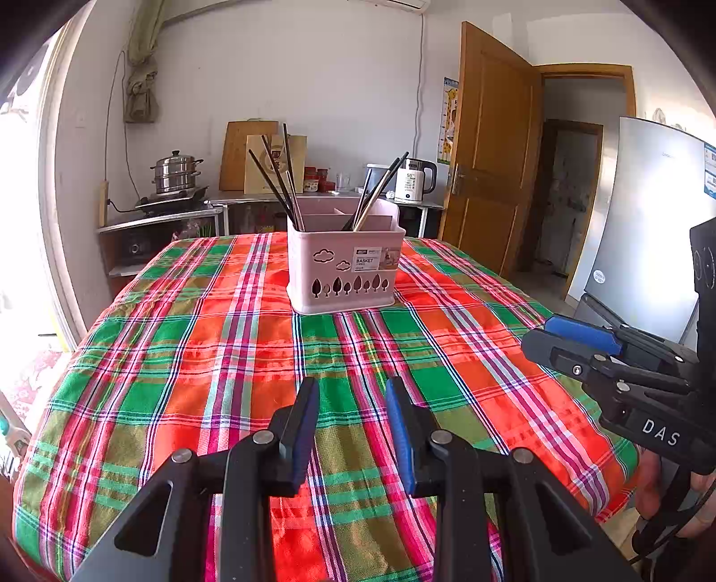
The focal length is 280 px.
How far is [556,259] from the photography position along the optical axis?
10.175ft

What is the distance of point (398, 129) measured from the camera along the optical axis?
1481mm

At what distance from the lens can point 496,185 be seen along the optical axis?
1414mm

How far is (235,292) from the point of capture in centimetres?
38.2

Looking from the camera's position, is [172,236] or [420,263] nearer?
[420,263]

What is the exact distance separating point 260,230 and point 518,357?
1495 millimetres

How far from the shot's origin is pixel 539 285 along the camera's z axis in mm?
2627

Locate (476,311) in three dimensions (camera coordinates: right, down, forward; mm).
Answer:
(188, -3, 395)

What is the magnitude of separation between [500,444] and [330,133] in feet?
5.701

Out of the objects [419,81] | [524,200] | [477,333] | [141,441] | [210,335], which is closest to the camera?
[141,441]

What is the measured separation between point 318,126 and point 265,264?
4.482 ft

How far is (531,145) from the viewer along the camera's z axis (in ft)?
4.398

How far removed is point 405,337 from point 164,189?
1.406m

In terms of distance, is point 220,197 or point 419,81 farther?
point 419,81

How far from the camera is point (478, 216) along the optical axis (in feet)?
4.868

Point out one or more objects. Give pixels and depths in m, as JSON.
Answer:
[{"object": "plaid tablecloth", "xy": [251, 371], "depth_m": 0.254}, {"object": "pink utensil basket", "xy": [342, 268], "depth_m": 0.345}, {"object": "steamer pot", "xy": [175, 172], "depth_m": 1.024}]

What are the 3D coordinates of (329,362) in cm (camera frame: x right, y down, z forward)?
(-2.6, 5.1, 28.0)

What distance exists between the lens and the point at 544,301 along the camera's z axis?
2281mm
